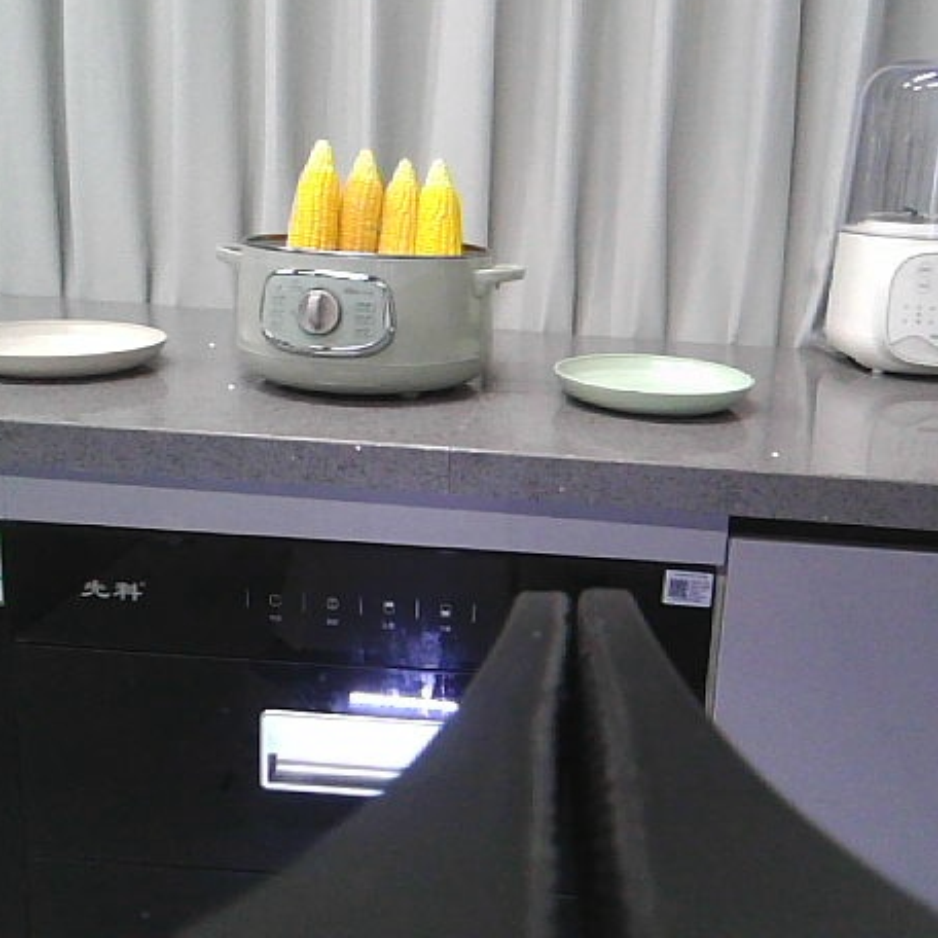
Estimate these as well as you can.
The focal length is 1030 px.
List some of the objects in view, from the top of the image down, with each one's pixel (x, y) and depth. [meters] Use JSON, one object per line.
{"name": "yellow corn cob", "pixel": [402, 194], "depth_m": 1.062}
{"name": "yellow corn cob", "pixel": [361, 208], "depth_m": 1.051}
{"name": "yellow corn cob", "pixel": [315, 212], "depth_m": 1.018}
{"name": "yellow corn cob", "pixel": [439, 212], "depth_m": 1.031}
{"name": "gray slow cooker", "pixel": [334, 321], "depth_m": 0.891}
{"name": "white plate", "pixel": [632, 383], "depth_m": 1.053}

